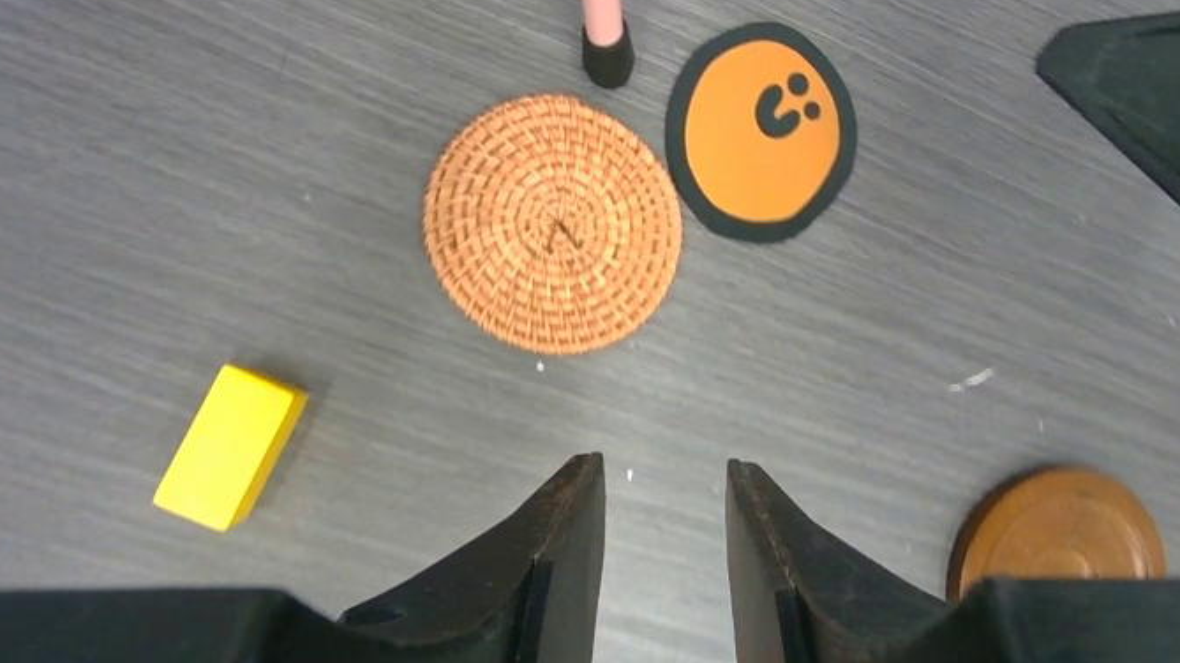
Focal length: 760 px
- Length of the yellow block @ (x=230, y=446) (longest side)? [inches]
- 2.1in
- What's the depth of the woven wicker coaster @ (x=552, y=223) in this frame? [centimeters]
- 29.5cm
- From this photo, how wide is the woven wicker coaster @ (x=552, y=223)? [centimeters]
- 10.1cm
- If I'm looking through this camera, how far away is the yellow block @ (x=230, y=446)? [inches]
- 9.9in
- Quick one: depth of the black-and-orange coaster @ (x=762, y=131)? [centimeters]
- 31.8cm
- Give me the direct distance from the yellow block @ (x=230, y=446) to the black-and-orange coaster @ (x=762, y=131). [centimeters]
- 23.4cm
